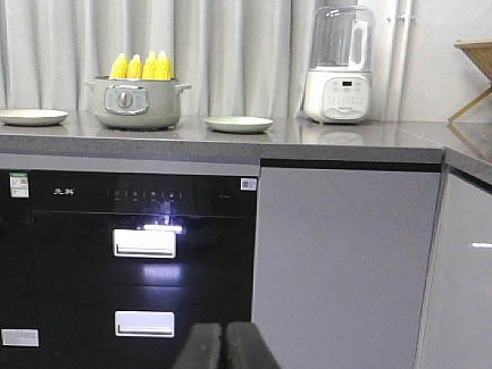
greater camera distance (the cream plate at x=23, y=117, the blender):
The blender
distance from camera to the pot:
5 feet
